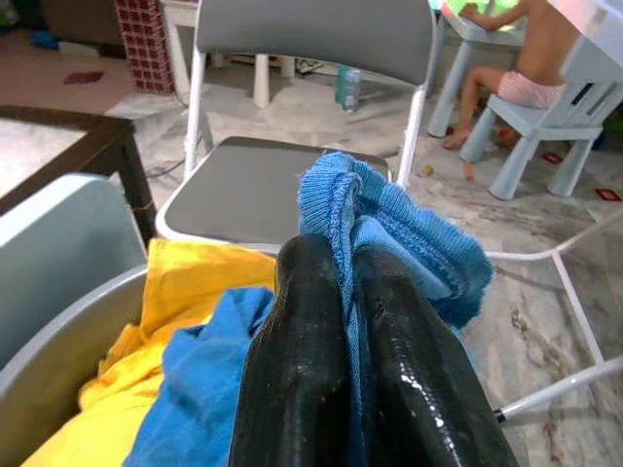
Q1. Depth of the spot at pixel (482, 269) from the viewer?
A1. 0.113m

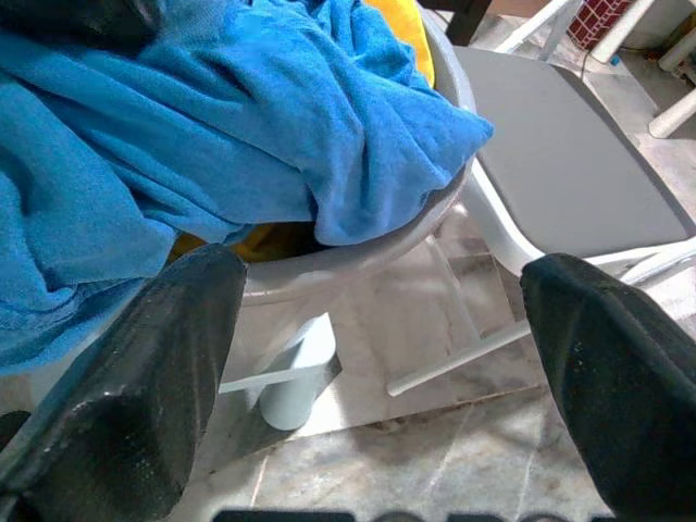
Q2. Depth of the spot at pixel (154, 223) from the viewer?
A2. 0.138m

